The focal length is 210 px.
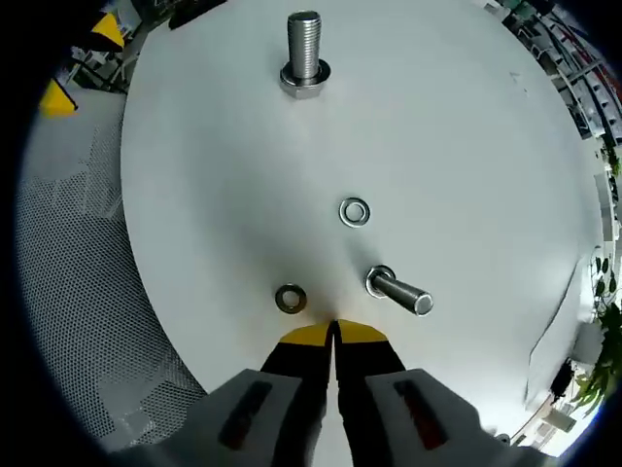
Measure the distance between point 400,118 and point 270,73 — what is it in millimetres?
113

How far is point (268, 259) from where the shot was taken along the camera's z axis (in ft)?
0.398

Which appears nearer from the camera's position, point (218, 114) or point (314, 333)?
point (314, 333)

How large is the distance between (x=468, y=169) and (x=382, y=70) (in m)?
0.115

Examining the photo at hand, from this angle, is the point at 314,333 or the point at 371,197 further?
the point at 371,197

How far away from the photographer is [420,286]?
127 millimetres

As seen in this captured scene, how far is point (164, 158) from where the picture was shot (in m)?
0.119

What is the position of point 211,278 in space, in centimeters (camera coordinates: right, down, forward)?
(-7.7, 3.1, 11.8)

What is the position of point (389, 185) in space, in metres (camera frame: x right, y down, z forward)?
(0.041, -0.031, 0.130)

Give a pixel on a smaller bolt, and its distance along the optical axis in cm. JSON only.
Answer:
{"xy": [398, 290], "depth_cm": 8.4}

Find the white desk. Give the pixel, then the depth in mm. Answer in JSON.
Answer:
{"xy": [466, 146], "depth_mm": 138}

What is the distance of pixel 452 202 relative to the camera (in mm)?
133

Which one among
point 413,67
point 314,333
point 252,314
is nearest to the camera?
point 314,333

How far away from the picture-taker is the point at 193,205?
0.392 feet

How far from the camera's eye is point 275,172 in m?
0.125

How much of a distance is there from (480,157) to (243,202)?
19.9cm

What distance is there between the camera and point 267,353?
0.118 meters

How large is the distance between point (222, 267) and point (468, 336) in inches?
7.92

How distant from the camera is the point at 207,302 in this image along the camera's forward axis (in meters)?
0.117

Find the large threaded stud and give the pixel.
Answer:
(304, 49)
